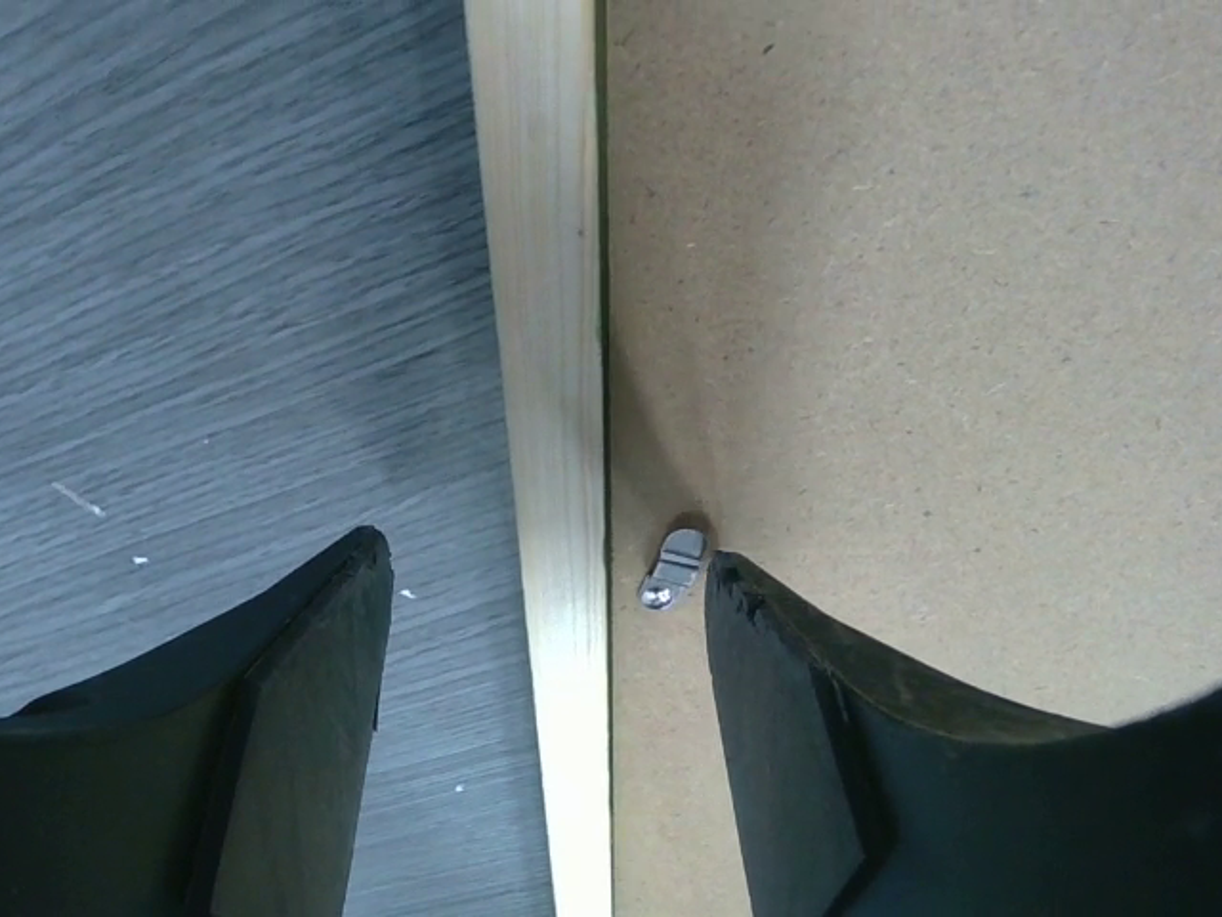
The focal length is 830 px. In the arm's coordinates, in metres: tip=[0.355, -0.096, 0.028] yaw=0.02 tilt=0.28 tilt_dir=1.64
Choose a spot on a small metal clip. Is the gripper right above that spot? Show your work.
Small metal clip: at (674, 572)
Spot straight below the gripper: (548, 543)
Gap right in the image ≈ 0.024 m
Gap up in the image ≈ -0.010 m
Image right, in the arm's axes = (cos(yaw), sin(yaw)) = (cos(0.02), sin(0.02)) = (1.000, 0.020)
Image up, in the arm's axes = (-sin(yaw), cos(yaw)) = (-0.020, 1.000)
Move = gap right * image right + gap up * image up = 0.024 * (1.000, 0.020) + (-0.010) * (-0.020, 1.000) = (0.024, -0.010) m
Target = tip + move = (0.355, -0.096) + (0.024, -0.010) = (0.379, -0.106) m
Length of the move = sqrt(0.024^2 + (-0.010)^2) = 0.026 m
Lined up (within 0.02 m)? 0.026 >= 0.02, so no
